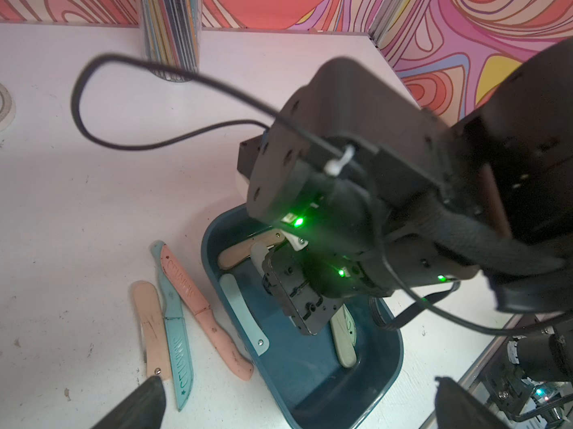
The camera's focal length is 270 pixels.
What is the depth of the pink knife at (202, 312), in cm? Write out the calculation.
Real size ≈ 16.2 cm
Edge pixels: (160, 253), (249, 379)
Size in pixels = √((249 - 160)² + (379 - 253)²) = 154 px
Distance = focal length · real size / size in pixels = 270 · 16.2 / 154 = 28.4 cm
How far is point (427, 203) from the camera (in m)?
0.098
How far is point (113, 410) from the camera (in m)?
0.076
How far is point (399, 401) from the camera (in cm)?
34.6
